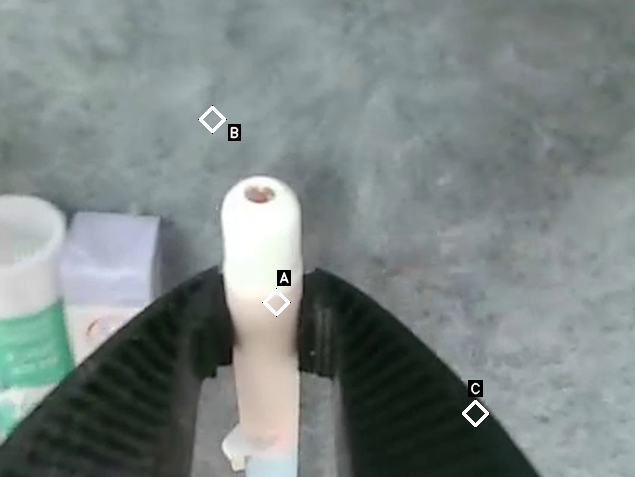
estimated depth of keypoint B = 109 mm.
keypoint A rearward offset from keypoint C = 22 mm.
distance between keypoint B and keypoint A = 32 mm.
